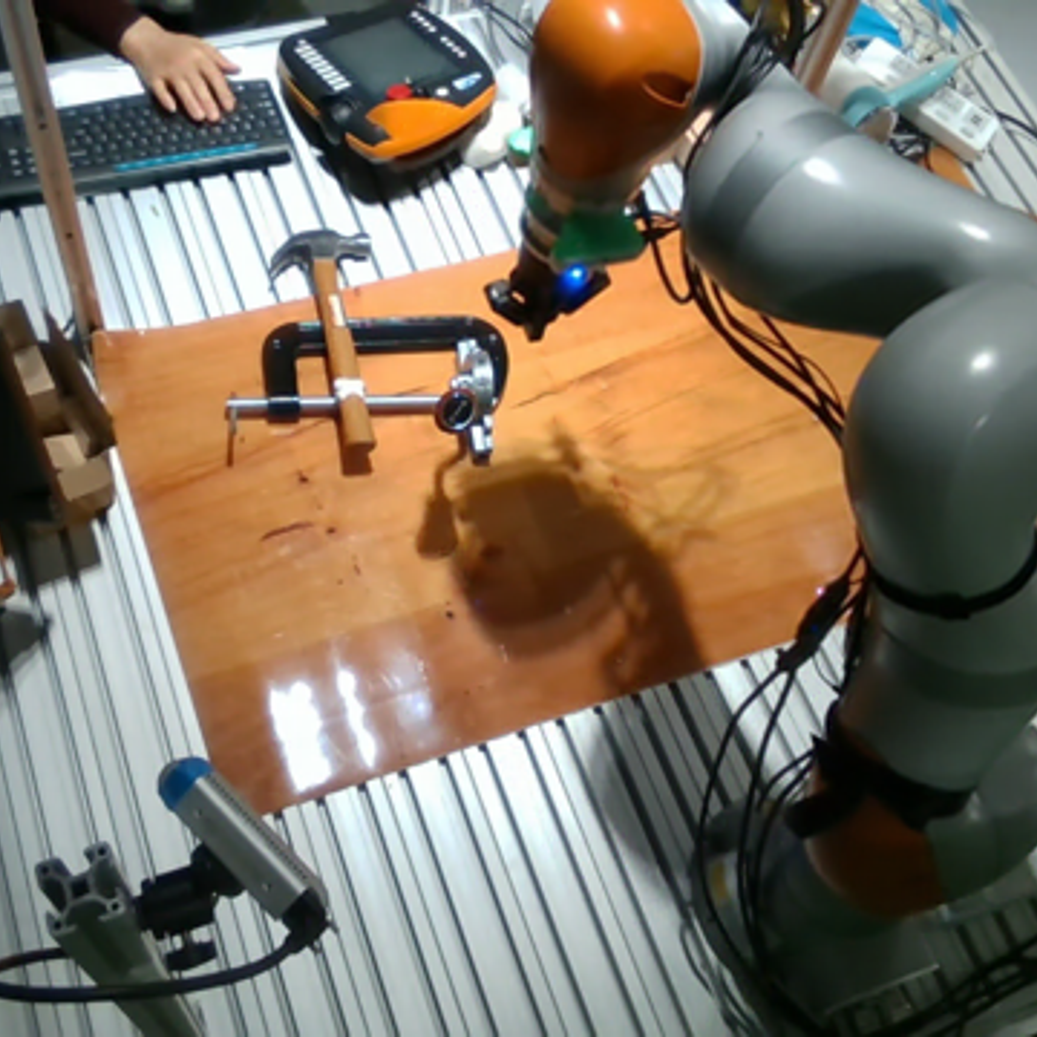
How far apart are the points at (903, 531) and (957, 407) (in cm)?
8.7
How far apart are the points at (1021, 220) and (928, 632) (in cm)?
26.6
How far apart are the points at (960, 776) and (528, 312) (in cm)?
60.8
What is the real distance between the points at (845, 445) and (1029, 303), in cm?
12.9
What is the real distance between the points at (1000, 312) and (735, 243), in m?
0.18
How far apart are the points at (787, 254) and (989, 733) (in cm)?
34.9
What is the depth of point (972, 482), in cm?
73.2
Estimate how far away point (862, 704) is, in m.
0.94
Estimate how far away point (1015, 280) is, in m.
0.77
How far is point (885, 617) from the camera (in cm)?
89.0
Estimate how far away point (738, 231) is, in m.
0.86
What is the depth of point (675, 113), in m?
0.97
